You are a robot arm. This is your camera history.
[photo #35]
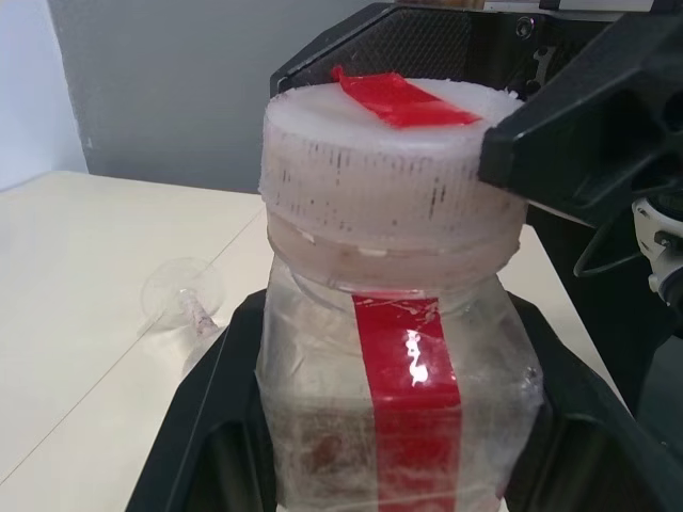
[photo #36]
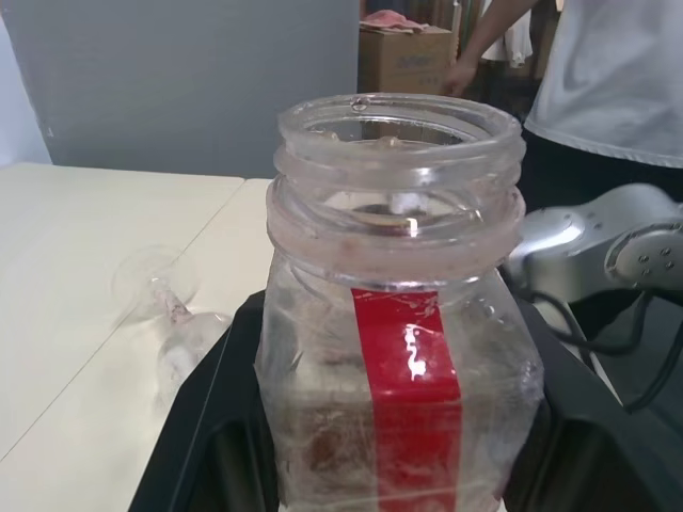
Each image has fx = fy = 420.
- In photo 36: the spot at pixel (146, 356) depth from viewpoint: 316 millimeters
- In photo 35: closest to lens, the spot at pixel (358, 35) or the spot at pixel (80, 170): the spot at pixel (358, 35)
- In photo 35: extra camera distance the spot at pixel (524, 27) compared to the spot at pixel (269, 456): 38 millimeters
